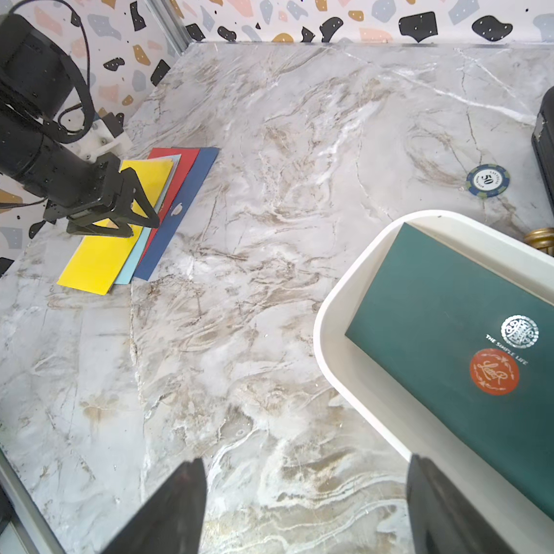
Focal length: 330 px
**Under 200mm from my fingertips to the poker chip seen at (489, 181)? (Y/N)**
N

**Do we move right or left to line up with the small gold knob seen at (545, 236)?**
right

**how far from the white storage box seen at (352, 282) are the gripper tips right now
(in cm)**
19.5cm

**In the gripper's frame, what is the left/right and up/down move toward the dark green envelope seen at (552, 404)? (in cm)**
right: 15.6cm, then down: 6.6cm

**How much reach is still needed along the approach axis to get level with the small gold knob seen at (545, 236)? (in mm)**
202mm

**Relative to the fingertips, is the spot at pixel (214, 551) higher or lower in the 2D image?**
lower

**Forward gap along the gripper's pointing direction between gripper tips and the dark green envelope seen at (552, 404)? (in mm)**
95mm

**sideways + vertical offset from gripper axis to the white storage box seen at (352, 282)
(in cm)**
right: 3.7cm, then down: 3.1cm

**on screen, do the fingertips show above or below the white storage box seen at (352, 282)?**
below

